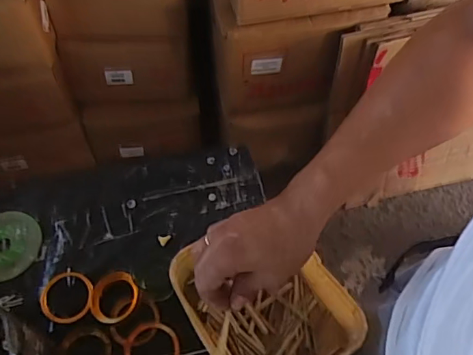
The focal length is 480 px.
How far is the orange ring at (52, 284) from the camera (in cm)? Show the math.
Opposite edges: (39, 297), (92, 297)
Actual size ~ 6.6 cm
Size in the image = 92 - 39 = 53 px
Depth = focal length * actual size / size in the image = 480 * 6.6 / 53 = 59.8 cm
